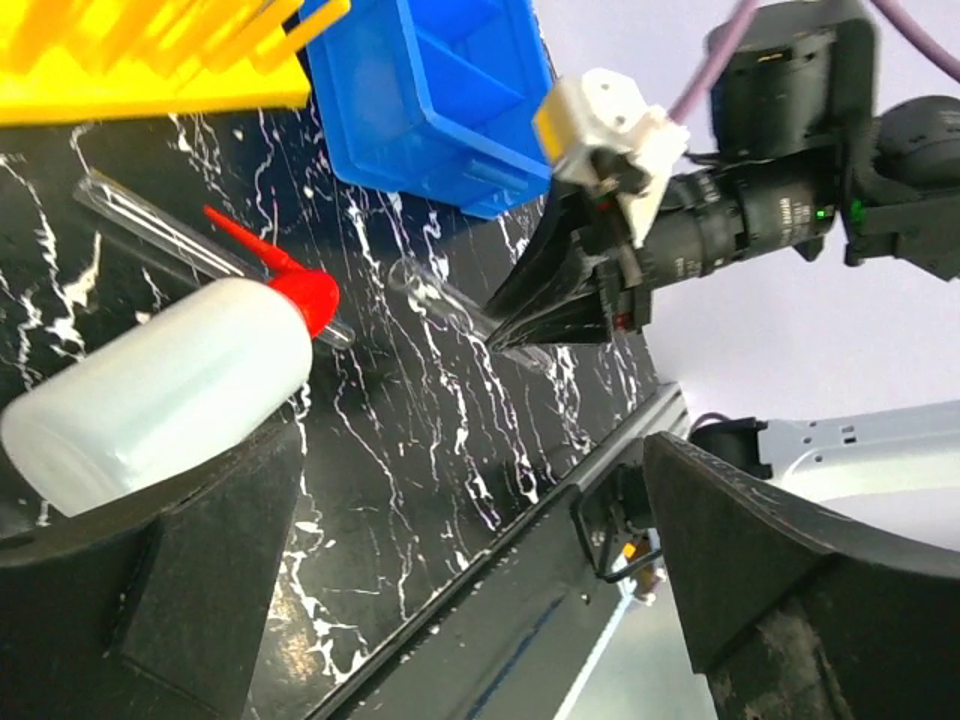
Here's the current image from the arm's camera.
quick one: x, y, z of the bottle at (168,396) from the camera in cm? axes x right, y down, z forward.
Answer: (-10.8, 1.1, 20.0)
